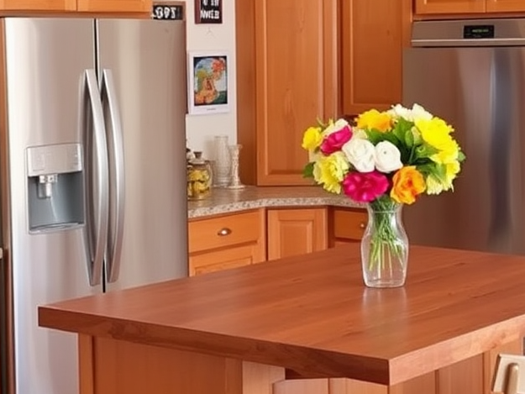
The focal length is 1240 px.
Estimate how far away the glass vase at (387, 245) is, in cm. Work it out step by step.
Opposite edges: (384, 201), (384, 288)
Physical span ≈ 23.1 cm
Span in the image = 288 - 201 = 87 px
Depth = focal length × physical span / span in the image = 1240 × 23.1 / 87 = 329.2 cm
